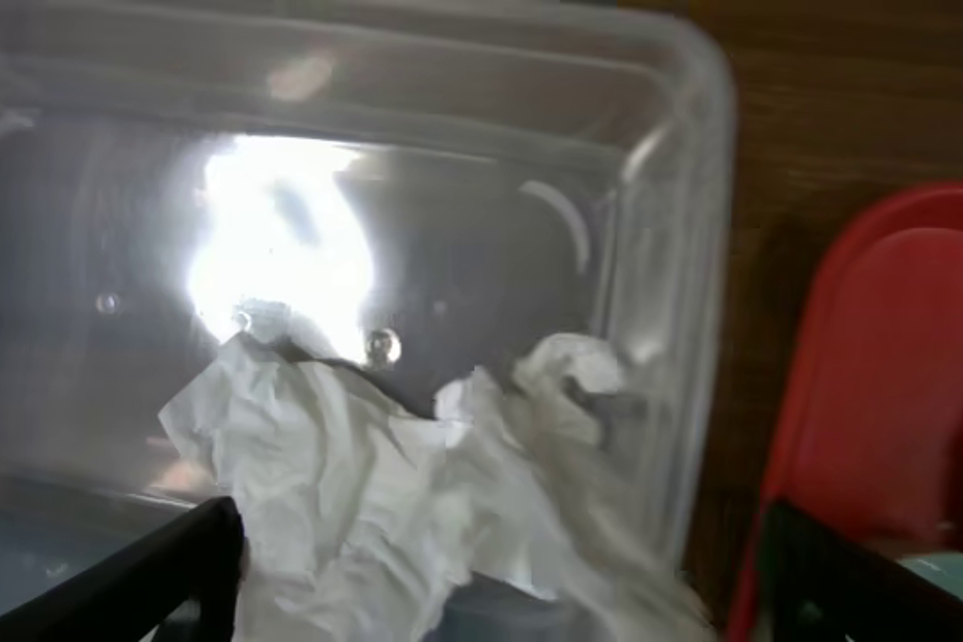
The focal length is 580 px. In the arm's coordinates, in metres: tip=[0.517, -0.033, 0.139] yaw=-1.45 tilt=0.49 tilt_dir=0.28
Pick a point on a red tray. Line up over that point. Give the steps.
Red tray: pixel (928, 393)
Where the gripper would land: (526, 427)
Error right in the picture ~ 0.154 m
Error up in the picture ~ 0.012 m
Picture right, in the arm's axes = (cos(yaw), sin(yaw)) = (cos(-1.45), sin(-1.45)) = (0.121, -0.993)
Picture up, in the arm's axes = (-sin(yaw), cos(yaw)) = (0.993, 0.121)
Move = error right * picture right + error up * picture up = 0.154 * (0.121, -0.993) + 0.012 * (0.993, 0.121) = (0.031, -0.151) m
Goal = tip + move = (0.517, -0.033) + (0.031, -0.151) = (0.548, -0.184) m
Distance to move = sqrt(0.031**2 + (-0.151)**2) = 0.154 m
Lined up before the move (within 0.02 m)? 0.154 >= 0.02, so no
